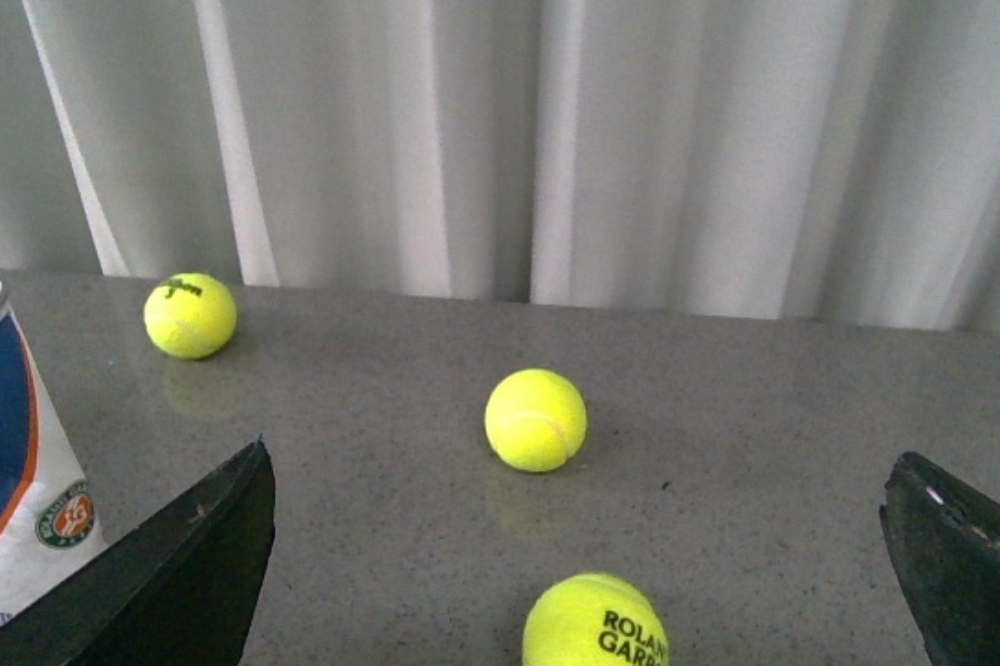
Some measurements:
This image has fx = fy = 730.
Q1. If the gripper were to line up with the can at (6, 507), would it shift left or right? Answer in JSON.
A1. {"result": "left"}

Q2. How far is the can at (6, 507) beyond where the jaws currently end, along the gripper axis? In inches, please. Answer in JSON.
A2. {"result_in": 4.7}

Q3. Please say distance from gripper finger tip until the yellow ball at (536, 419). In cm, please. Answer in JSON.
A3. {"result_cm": 36.4}

